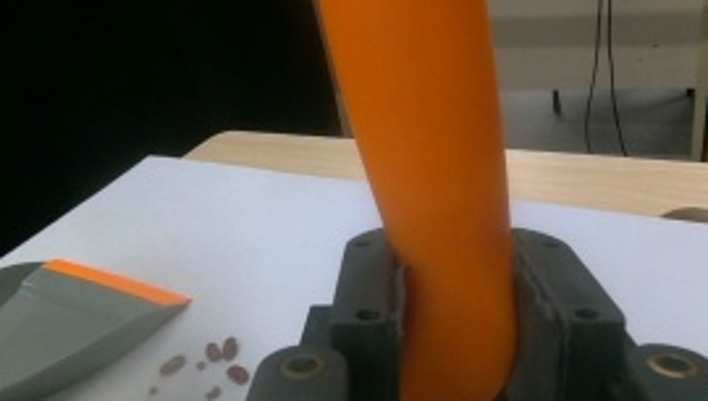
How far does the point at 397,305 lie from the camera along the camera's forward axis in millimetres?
80

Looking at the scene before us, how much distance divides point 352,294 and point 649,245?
0.303 m

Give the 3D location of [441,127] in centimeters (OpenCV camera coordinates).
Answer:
(1.2, -1.0, 7.7)

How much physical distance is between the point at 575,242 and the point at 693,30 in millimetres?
1149

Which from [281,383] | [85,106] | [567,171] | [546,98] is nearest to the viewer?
[281,383]

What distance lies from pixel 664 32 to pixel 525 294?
1413mm

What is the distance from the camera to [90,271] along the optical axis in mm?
473

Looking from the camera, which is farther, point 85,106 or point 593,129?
point 593,129

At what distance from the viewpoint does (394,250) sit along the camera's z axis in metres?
0.090

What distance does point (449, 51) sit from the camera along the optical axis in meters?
0.075

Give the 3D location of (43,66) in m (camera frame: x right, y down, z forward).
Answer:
(-0.471, -0.202, 0.923)

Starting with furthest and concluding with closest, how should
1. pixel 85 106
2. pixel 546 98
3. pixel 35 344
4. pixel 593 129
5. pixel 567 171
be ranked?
pixel 546 98 → pixel 593 129 → pixel 85 106 → pixel 567 171 → pixel 35 344

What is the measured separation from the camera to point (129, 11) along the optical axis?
1.042m

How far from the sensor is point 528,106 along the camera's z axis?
6.341 ft

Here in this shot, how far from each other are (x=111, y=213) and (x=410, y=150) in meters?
0.540

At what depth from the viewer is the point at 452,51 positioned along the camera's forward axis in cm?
7.6

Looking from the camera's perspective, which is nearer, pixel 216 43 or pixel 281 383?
pixel 281 383

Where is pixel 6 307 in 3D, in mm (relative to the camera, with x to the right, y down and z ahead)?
(-268, 84, 458)

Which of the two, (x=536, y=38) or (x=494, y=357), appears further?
(x=536, y=38)

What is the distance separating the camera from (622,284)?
0.307 metres

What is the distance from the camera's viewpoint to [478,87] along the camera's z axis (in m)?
0.079

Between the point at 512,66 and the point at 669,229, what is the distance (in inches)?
48.73

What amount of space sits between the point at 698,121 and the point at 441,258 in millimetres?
1506
